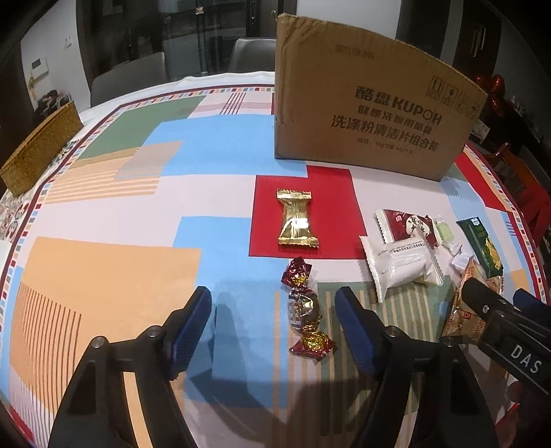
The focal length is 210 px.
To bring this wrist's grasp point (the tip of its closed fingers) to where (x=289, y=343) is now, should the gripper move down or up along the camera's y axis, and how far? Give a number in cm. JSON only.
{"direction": "down", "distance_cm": 3.2}

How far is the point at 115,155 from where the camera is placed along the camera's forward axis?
0.231 meters

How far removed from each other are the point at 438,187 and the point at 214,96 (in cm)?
41.9

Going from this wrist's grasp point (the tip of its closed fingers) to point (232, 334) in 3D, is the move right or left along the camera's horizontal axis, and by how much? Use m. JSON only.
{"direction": "left", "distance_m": 0.025}

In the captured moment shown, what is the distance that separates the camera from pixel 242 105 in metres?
0.309

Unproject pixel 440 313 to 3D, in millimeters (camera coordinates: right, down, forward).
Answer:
(137, 64, 124)

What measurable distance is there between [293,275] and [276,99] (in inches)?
5.83

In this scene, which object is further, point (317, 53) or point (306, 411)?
point (317, 53)

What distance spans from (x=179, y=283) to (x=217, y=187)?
0.312ft

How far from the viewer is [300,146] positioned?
0.649 feet

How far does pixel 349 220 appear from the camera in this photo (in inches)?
6.78

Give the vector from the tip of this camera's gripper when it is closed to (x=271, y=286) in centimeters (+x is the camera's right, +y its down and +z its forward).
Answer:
(-0.1, 0.0, 0.8)

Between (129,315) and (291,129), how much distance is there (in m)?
0.207

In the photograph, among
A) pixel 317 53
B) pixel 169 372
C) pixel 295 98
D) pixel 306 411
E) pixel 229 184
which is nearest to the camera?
pixel 169 372

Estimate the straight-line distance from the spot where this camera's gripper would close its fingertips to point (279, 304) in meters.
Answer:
0.011

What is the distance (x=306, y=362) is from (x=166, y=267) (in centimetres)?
11.7

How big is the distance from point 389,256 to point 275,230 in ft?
0.284

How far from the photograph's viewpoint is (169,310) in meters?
0.124

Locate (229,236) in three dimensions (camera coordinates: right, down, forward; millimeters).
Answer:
(-33, 2, 159)

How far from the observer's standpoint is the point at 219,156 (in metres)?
0.217

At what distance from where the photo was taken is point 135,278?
135 millimetres

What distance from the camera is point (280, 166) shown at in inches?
8.15

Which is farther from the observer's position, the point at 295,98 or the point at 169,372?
the point at 295,98

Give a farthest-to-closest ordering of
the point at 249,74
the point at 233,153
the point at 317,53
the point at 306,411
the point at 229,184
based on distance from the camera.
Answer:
the point at 249,74 → the point at 233,153 → the point at 229,184 → the point at 317,53 → the point at 306,411

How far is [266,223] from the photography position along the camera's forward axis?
0.550 ft

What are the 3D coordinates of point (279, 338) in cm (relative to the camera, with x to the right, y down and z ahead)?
(0.4, 6.4, 11.9)

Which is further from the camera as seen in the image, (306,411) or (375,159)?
(375,159)
